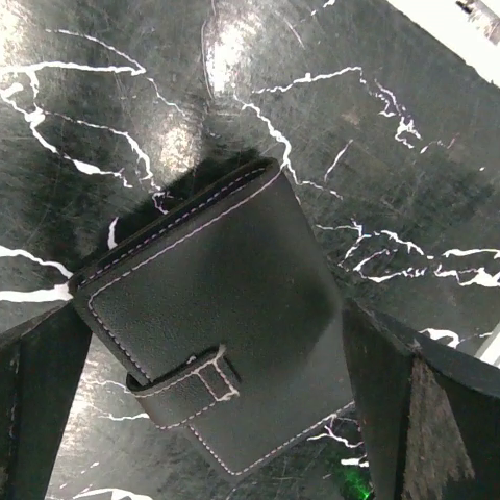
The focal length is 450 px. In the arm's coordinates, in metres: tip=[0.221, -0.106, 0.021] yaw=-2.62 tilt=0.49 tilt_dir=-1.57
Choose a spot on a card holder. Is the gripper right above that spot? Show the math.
Card holder: pixel (208, 302)
Going straight down, the gripper lands at: (212, 308)
Offset right in the image: about -0.003 m
Offset up in the image: about 0.009 m
Image right, in the arm's axes = (cos(yaw), sin(yaw)) = (cos(-2.62), sin(-2.62)) = (-0.867, -0.498)
Image up, in the arm's axes = (-sin(yaw), cos(yaw)) = (0.498, -0.867)
Move = offset right * image right + offset up * image up = -0.003 * (-0.867, -0.498) + 0.009 * (0.498, -0.867) = (0.007, -0.006) m
Target = tip + move = (0.221, -0.106) + (0.007, -0.006) = (0.228, -0.112) m
Length of the move = sqrt(0.007^2 + (-0.006)^2) = 0.009 m
Lined up (within 0.02 m)? 0.009 < 0.02, so yes
